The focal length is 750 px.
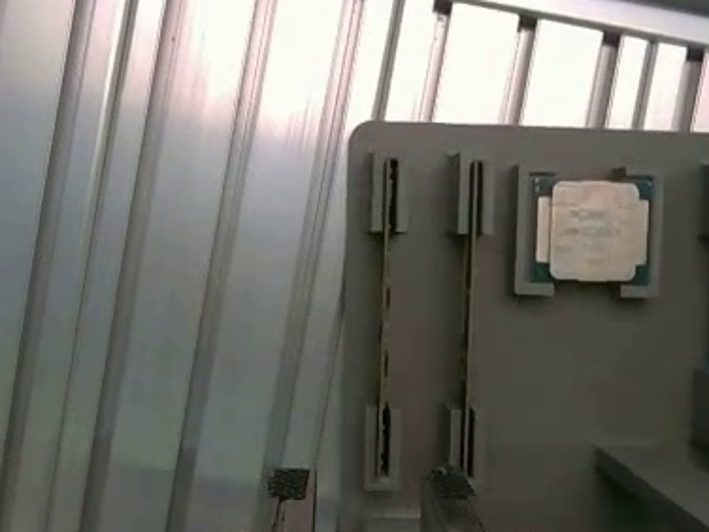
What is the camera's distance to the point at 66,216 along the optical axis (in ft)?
1.085

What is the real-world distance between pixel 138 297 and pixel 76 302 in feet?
0.093

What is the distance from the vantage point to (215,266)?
13.22 inches

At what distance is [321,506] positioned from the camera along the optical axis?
0.342 meters

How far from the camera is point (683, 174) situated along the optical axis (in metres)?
0.341

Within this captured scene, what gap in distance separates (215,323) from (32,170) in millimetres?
107

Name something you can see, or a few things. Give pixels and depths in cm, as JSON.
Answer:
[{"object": "square silver CPU", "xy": [589, 227], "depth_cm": 32.5}]

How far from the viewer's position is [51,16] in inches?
12.91

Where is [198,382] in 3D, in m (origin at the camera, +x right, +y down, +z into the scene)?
(-0.071, 0.053, 0.337)

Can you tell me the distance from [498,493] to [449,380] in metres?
0.057

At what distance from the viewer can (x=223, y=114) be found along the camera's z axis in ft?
1.097

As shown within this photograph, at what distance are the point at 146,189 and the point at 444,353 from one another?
153 mm

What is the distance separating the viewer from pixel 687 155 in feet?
1.120

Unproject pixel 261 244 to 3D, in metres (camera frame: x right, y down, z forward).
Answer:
(-0.042, -0.010, 0.337)

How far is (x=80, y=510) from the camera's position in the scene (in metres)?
0.335
